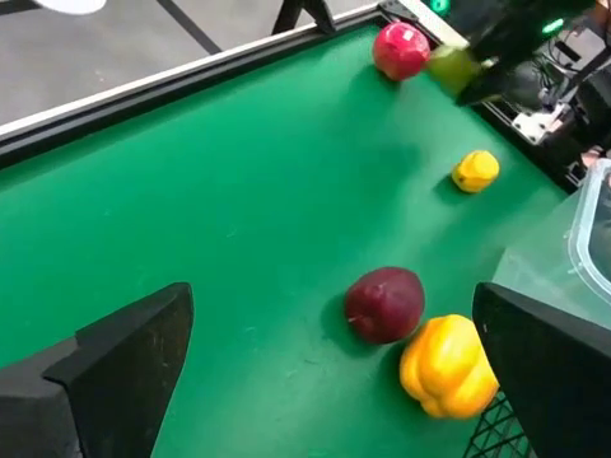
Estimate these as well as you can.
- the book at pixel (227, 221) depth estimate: not in frame
- yellow pepper in frame: true
- proximity winner point (164, 65) vs the dark red apple at pixel (385, 303): the dark red apple at pixel (385, 303)
- point (295, 113) depth from viewpoint: 0.521 meters
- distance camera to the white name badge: not in the image
